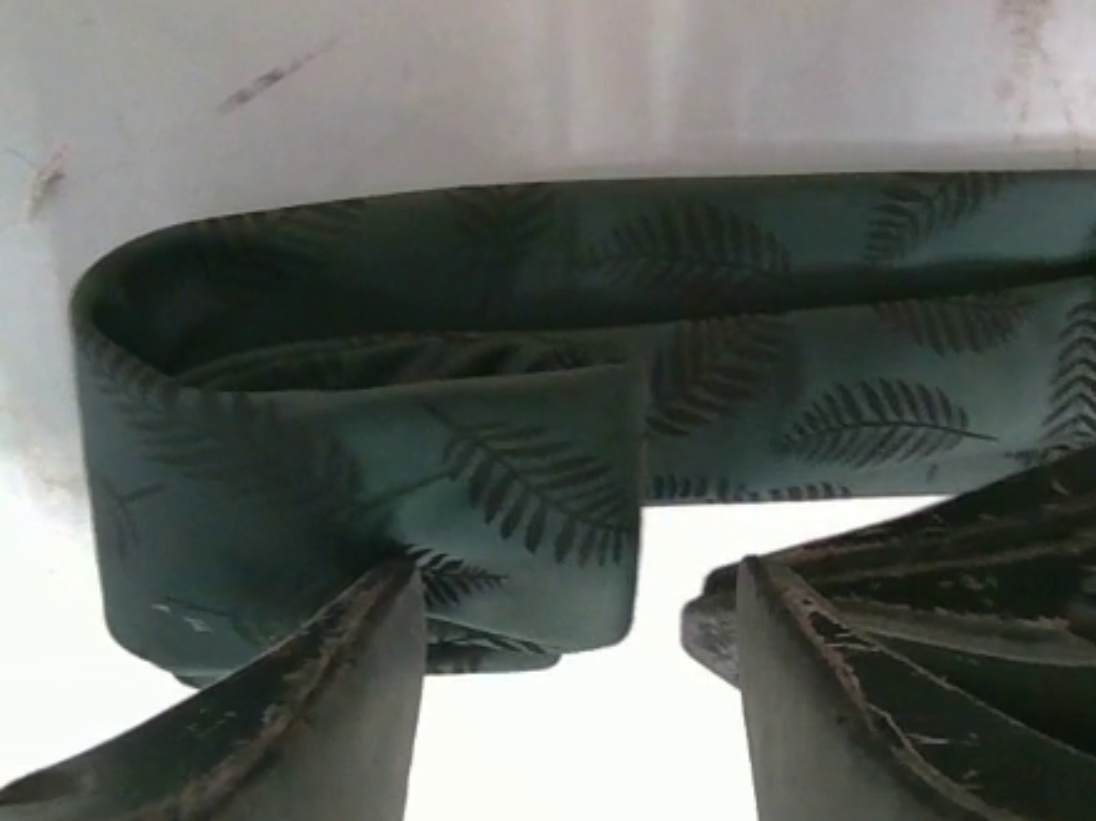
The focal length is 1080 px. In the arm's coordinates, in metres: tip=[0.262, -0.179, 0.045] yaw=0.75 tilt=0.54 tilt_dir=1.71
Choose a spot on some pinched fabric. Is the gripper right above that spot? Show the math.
Pinched fabric: at (443, 398)
Spot straight below the gripper: (569, 576)
Error right in the picture: about -0.017 m
Error up in the picture: about 0.032 m
Picture right, in the arm's axes = (cos(yaw), sin(yaw)) = (cos(0.75), sin(0.75)) = (0.732, 0.682)
Picture up, in the arm's axes = (-sin(yaw), cos(yaw)) = (-0.682, 0.732)
Move = error right * picture right + error up * picture up = -0.017 * (0.732, 0.682) + 0.032 * (-0.682, 0.732) = (-0.034, 0.012) m
Target = tip + move = (0.262, -0.179) + (-0.034, 0.012) = (0.228, -0.167) m
Length of the move = sqrt((-0.034)^2 + 0.012^2) = 0.036 m
Lined up (within 0.02 m)? 0.036 >= 0.02, so no
